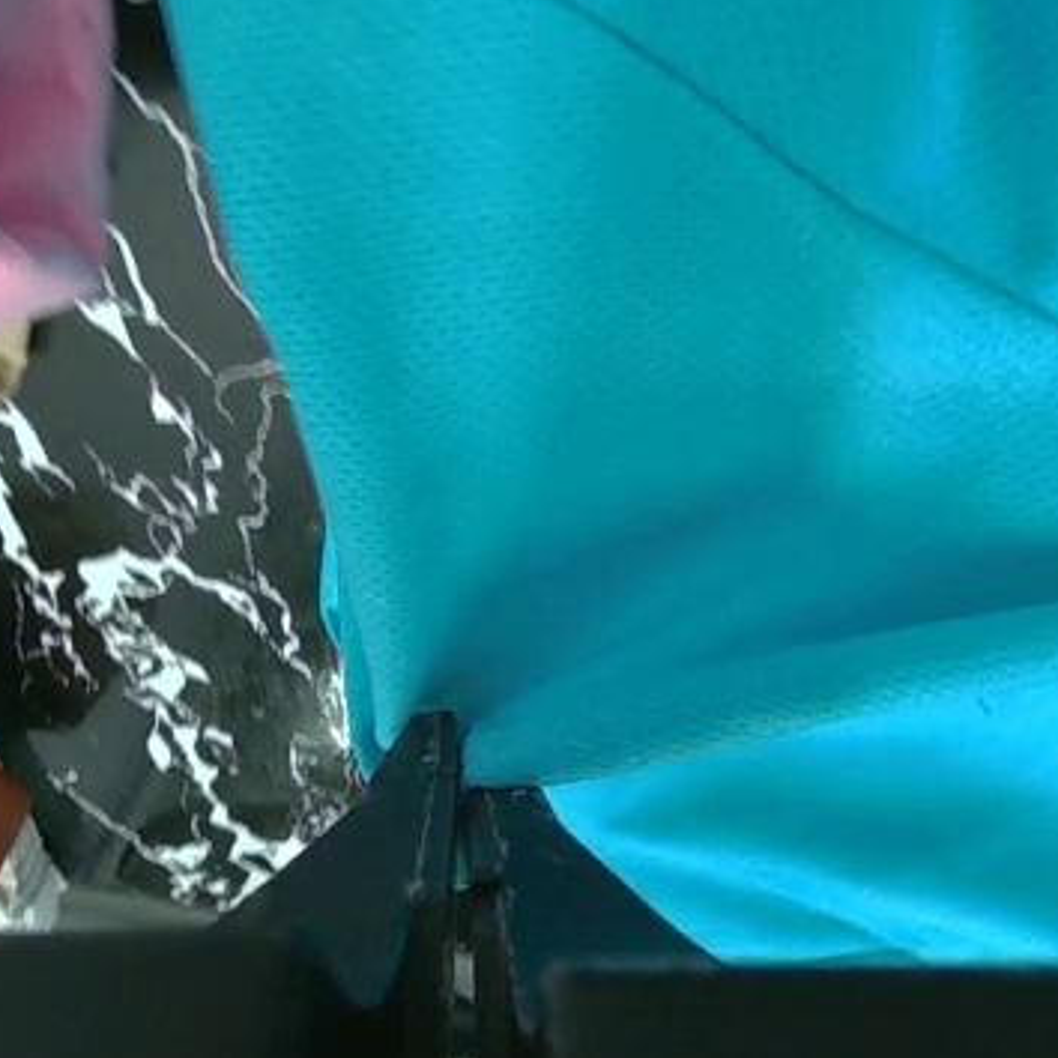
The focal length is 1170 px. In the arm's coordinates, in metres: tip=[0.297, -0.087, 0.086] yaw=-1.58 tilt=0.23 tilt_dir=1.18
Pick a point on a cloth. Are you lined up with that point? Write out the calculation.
Cloth: at (850, 303)
Going straight down, the gripper lands at: (486, 683)
Error right in the picture ≈ 0.039 m
Error up in the picture ≈ 0.039 m
Picture right, in the arm's axes = (cos(yaw), sin(yaw)) = (cos(-1.58), sin(-1.58)) = (-0.009, -1.000)
Picture up, in the arm's axes = (-sin(yaw), cos(yaw)) = (1.000, -0.009)
Move = error right * picture right + error up * picture up = 0.039 * (-0.009, -1.000) + 0.039 * (1.000, -0.009) = (0.039, -0.039) m
Target = tip + move = (0.297, -0.087) + (0.039, -0.039) = (0.336, -0.126) m
Length of the move = sqrt(0.039^2 + (-0.039)^2) = 0.055 m
Lined up (within 0.02 m)? 0.055 >= 0.02, so no
